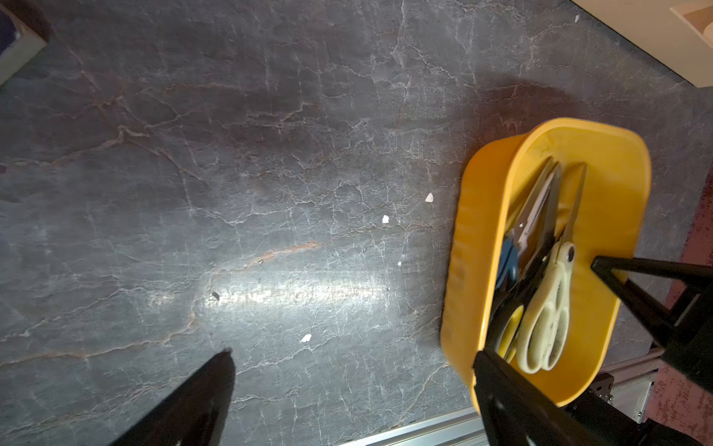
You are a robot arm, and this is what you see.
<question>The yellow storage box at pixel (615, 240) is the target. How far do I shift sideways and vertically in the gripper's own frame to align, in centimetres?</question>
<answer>Right 26 cm, down 4 cm</answer>
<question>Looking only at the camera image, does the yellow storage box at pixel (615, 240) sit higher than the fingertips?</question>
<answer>Yes</answer>
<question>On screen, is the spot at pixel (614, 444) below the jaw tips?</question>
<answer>Yes</answer>
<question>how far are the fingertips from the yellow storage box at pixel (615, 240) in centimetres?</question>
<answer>About 30 cm</answer>
